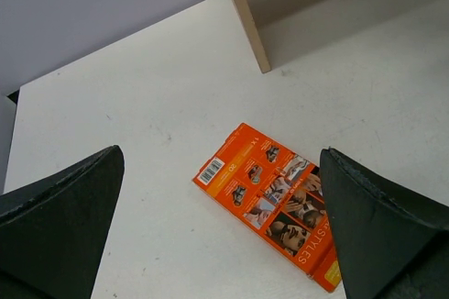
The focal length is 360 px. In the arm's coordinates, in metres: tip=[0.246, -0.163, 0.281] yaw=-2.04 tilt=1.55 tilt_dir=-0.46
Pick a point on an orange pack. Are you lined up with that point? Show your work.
Orange pack: pixel (268, 185)
Going straight down, the gripper lands at: (310, 290)
Error right in the image ≈ -0.033 m
Error up in the image ≈ 0.104 m
Image right, in the arm's axes = (cos(yaw), sin(yaw)) = (cos(-2.04), sin(-2.04)) = (-0.452, -0.892)
Image up, in the arm's axes = (-sin(yaw), cos(yaw)) = (0.892, -0.452)
Move = error right × image right + error up × image up = -0.033 × (-0.452, -0.892) + 0.104 × (0.892, -0.452) = (0.108, -0.018) m
Goal = tip + move = (0.246, -0.163) + (0.108, -0.018) = (0.354, -0.181) m
Distance to move = √(0.108² + (-0.018)²) = 0.109 m
Lined up (within 0.02 m)? 0.109 ≥ 0.02, so no
